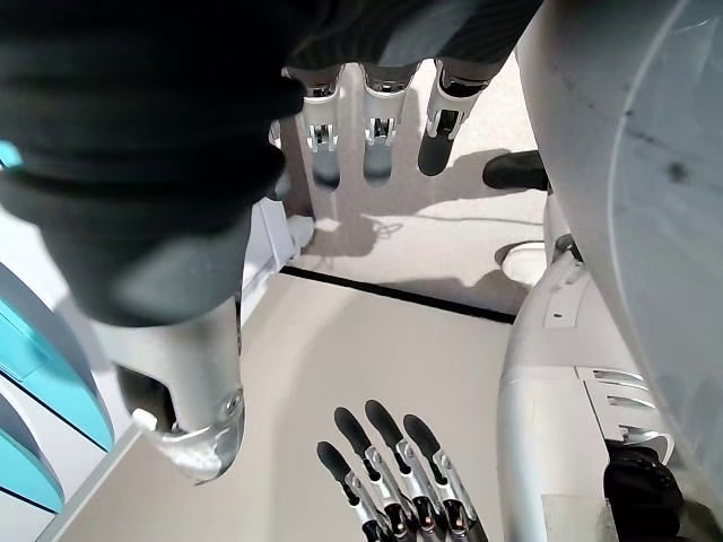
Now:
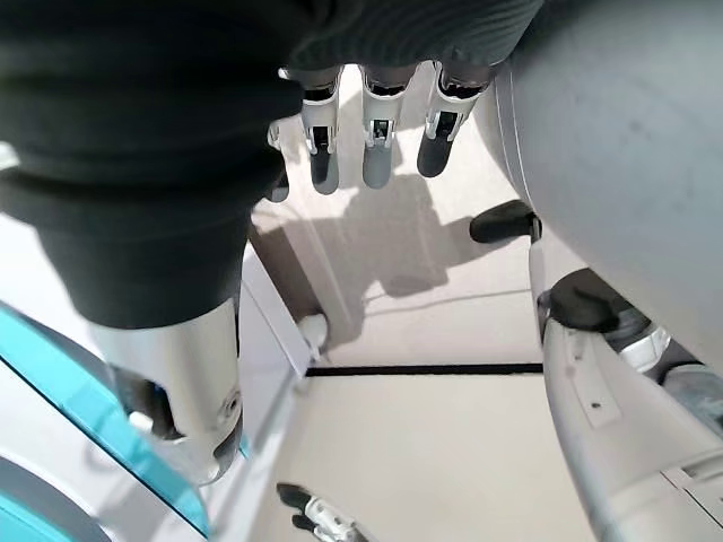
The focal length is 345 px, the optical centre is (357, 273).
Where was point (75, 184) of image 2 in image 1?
on the gripper
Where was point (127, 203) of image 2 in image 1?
on the gripper
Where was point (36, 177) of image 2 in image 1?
on the gripper
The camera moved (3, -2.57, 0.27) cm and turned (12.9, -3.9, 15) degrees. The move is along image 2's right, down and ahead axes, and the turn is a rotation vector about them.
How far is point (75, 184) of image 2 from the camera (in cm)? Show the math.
Match in image 1: it moves with the camera, so can't triangulate
Depth ~ 4.6 cm
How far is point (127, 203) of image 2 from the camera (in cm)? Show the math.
Match in image 1: it moves with the camera, so can't triangulate
Depth ~ 4.7 cm
